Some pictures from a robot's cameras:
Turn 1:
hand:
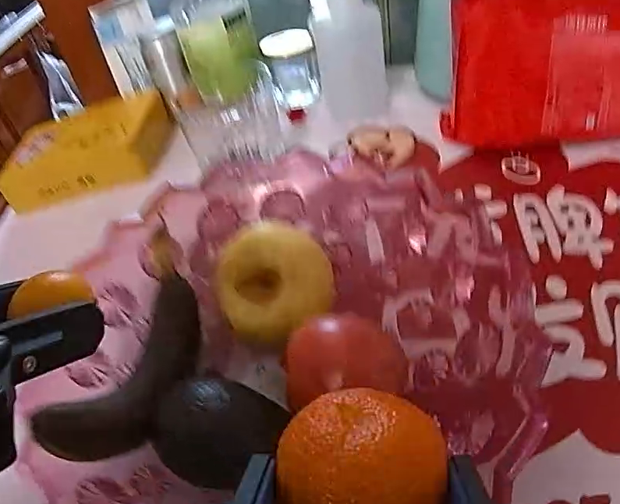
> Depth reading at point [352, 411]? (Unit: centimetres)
10.9 cm
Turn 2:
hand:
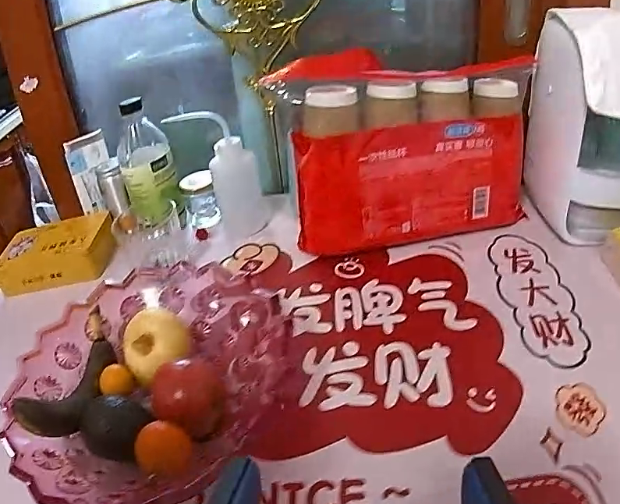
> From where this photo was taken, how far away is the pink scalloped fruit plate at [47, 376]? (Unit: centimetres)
40.4 cm
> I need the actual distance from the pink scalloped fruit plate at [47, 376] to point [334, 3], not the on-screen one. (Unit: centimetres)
56.3 cm
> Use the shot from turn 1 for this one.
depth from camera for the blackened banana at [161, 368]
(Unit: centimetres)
24.5 cm
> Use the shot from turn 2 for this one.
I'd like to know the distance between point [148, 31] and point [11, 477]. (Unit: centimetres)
59.2 cm
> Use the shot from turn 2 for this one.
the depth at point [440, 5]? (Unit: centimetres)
58.2 cm
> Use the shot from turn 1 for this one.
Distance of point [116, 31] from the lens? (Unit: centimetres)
47.0 cm
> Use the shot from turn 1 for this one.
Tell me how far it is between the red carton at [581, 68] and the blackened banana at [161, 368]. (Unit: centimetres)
37.3 cm
